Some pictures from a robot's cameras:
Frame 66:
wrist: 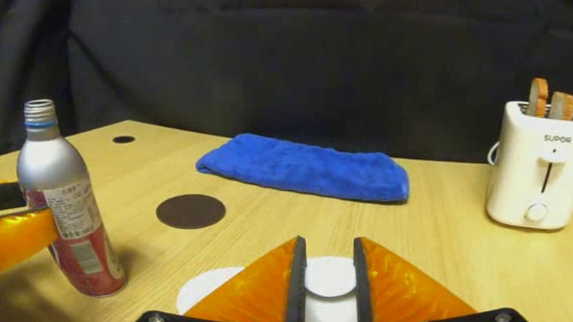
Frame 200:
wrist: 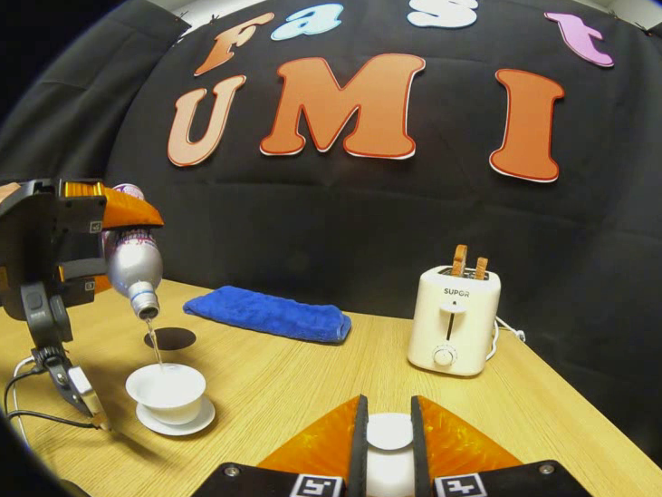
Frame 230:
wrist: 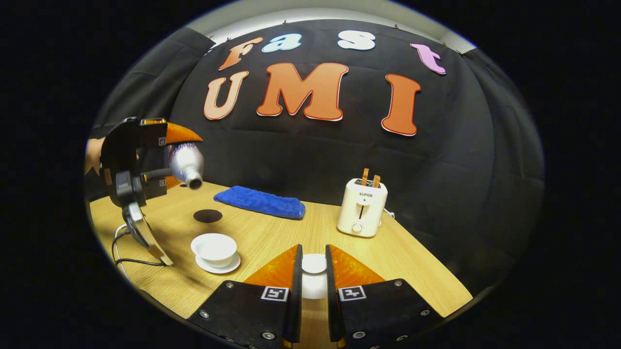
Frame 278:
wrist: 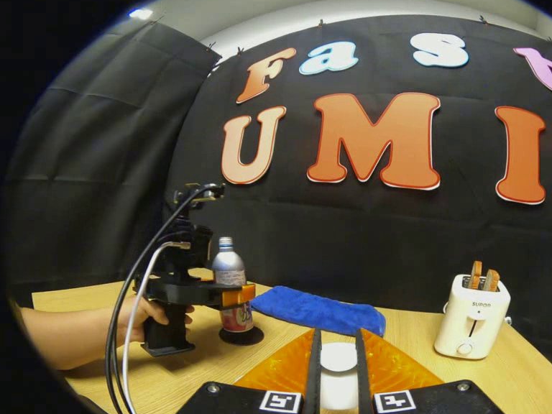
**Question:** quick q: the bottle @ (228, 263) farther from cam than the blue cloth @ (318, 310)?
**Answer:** no

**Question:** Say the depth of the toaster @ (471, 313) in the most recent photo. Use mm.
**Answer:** 245mm

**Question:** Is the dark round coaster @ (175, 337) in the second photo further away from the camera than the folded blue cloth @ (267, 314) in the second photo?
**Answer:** no

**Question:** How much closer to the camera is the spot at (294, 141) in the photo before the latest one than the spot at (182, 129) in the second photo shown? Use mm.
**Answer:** 142mm

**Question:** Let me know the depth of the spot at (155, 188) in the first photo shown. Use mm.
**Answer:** 486mm

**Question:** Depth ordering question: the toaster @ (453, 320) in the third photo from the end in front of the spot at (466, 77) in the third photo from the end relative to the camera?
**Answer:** yes

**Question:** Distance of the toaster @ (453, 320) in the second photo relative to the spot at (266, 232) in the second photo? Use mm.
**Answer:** 487mm

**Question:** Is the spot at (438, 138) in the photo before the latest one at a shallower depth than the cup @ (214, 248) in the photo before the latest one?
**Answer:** no

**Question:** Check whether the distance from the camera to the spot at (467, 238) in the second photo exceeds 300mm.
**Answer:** yes

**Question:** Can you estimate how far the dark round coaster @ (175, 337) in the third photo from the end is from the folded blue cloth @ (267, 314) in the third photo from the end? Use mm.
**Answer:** 200mm

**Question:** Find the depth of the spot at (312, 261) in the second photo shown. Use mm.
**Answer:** 668mm

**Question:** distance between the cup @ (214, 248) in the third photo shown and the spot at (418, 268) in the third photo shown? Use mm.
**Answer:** 439mm

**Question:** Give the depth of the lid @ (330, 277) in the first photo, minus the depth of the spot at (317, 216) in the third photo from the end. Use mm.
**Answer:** -521mm

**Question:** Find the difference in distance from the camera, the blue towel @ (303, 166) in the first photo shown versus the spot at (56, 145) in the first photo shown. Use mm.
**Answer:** 348mm

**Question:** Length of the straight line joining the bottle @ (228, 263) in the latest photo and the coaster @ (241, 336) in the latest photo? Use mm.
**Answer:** 212mm

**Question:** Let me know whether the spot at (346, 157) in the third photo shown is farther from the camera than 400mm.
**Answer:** yes

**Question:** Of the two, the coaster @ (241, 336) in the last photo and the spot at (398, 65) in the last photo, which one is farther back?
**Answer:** the spot at (398, 65) in the last photo

